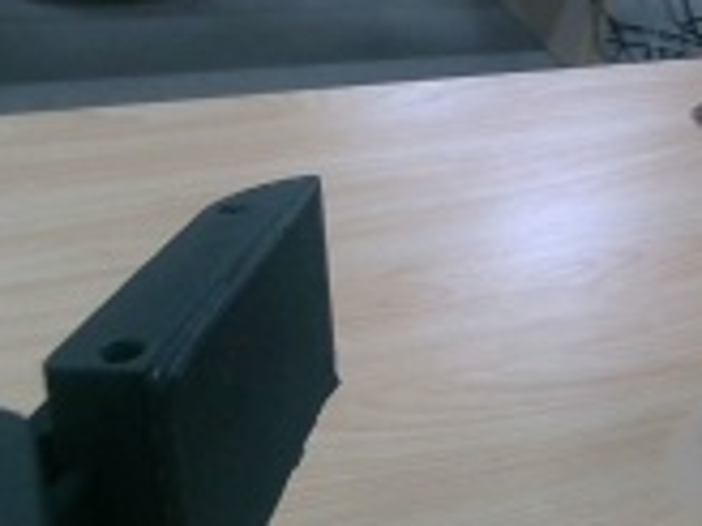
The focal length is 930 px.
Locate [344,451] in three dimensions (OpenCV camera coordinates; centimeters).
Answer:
(0.0, 6.6, 34.3)

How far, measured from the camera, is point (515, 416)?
0.355 m

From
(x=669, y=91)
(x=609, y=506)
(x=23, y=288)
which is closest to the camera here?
(x=609, y=506)

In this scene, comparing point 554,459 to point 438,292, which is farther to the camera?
point 438,292

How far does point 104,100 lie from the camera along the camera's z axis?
169.0 cm

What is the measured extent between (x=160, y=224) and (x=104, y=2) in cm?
168.4

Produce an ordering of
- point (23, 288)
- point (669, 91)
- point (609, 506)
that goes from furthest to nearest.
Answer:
point (669, 91), point (23, 288), point (609, 506)

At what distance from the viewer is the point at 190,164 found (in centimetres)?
47.9

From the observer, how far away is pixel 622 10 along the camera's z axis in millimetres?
2039

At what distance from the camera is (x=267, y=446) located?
0.284 feet

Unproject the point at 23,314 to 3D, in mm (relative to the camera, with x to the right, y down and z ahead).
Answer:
(-121, 18, 395)

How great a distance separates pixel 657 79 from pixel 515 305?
0.263 metres

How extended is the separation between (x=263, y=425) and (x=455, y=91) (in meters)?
0.489

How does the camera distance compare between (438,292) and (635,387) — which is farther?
(438,292)

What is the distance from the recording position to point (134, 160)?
481 mm

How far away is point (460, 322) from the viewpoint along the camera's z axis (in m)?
0.395

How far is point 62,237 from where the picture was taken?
17.02 inches

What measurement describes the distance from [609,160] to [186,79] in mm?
1368

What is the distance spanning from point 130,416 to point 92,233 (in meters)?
0.377

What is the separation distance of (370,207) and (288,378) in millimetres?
369

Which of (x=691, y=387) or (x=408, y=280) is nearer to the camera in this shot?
(x=691, y=387)

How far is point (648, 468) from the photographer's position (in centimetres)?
33.6

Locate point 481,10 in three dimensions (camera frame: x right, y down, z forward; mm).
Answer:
(299, -585, 2112)
